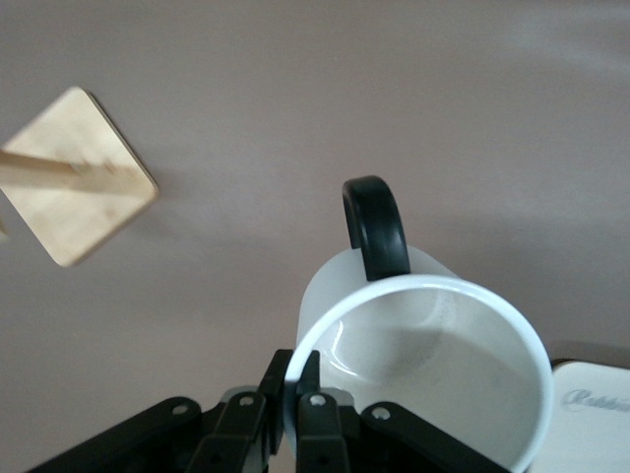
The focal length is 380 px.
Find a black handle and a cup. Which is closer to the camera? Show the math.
Black handle: at (372, 217), depth: about 13.6 cm
Cup: at (408, 334), depth: about 21.4 cm
Depths: 13.6 < 21.4
Closer to the camera: black handle
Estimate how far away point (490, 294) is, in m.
0.131
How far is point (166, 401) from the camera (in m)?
0.115
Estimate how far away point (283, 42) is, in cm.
43.7
